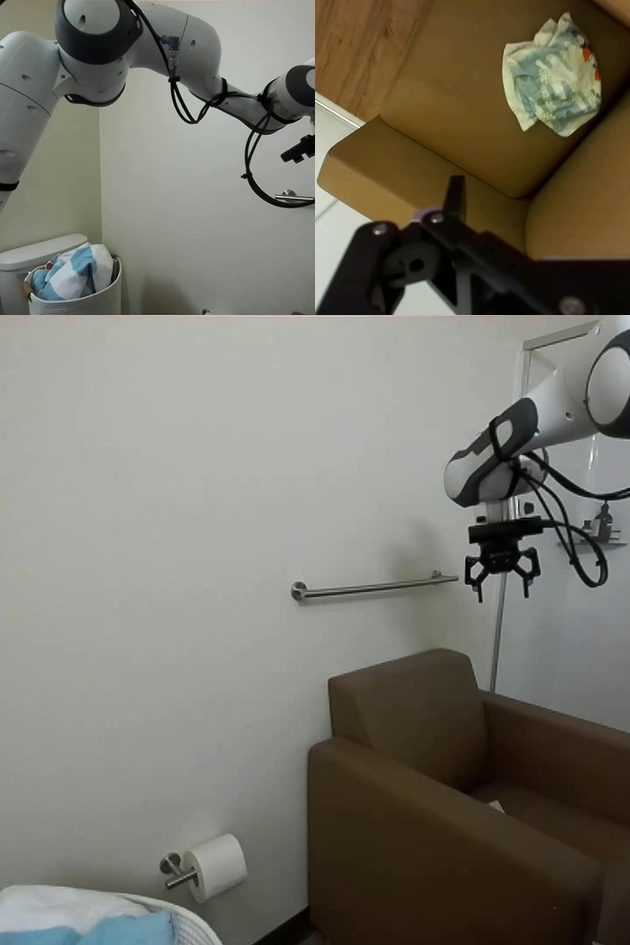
**Question:** I want to know how far the point at (514, 69) is from the camera. No need to be exact.
**Answer:** 73 centimeters

**Question:** Please determine whether the point at (495, 154) is closer to the camera than the point at (473, 261).
**Answer:** no

**Question:** Which is closer: the point at (581, 91), the point at (536, 206)?
**Answer:** the point at (581, 91)

**Question:** how far between the point at (536, 206) and the point at (495, 154)
No need to be exact.
**Answer:** 19 centimeters

**Question:** distance from camera to the point at (417, 93)? No need to be exact.
**Answer:** 86 centimeters

**Question:** what is distance of the point at (460, 61) to the camera
No need to be exact.
**Answer:** 79 centimeters

**Question:** How far are the point at (460, 61) and the point at (473, 261) from each other? No need to be exact.
**Answer:** 75 centimeters

